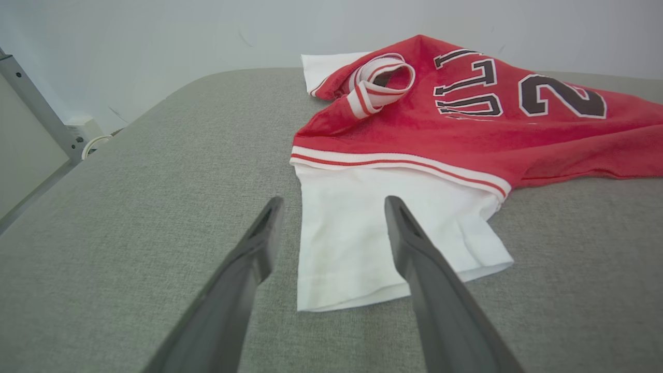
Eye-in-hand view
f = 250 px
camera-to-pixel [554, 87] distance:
216mm.
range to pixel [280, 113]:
274mm.
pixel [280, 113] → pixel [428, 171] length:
170mm.
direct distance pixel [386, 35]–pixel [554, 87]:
368mm.
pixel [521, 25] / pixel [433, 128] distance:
458mm.
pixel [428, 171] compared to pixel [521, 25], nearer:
Pixel [428, 171].
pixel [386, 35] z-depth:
507mm.
